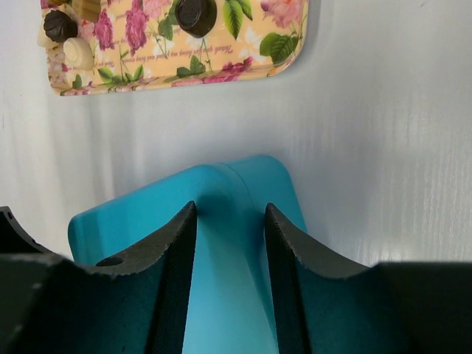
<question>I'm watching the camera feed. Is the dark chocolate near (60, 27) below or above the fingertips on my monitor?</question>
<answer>In the photo, the dark chocolate near (60, 27) is above the fingertips.</answer>
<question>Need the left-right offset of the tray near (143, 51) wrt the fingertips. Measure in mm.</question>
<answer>About 77 millimeters to the left.</answer>
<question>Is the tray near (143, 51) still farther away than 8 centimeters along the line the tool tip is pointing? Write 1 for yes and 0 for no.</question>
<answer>1</answer>
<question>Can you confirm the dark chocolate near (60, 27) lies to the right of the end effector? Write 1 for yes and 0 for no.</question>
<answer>0</answer>
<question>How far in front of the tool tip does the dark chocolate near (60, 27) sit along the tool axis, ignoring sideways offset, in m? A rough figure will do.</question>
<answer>I'd say 0.21 meters.</answer>
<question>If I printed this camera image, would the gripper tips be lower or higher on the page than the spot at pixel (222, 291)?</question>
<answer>In the camera image, the gripper tips appear higher than the spot at pixel (222, 291).</answer>
